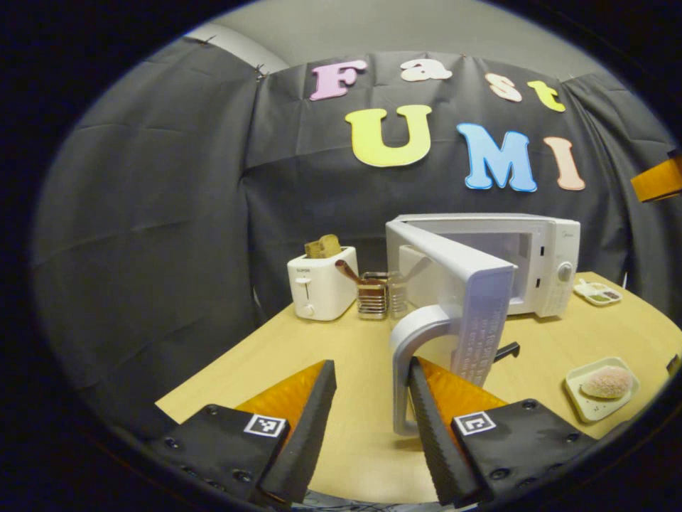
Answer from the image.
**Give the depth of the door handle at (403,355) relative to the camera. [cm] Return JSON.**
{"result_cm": 12.0}

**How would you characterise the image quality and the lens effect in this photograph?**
Fairly clear, with strong fisheye distortion and dark corners.

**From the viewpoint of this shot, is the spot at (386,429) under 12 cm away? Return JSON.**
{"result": false}

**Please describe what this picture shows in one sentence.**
A two-fingered gripper is positioned at the handle of an open white microwave on a light wooden table, with a toaster, a metal rack-like object and dishes of food nearby, and colourful letters on a black curtain behind.

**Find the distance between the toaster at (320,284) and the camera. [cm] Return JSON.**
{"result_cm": 52.5}

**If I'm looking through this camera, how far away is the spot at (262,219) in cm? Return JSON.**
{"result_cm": 89.5}

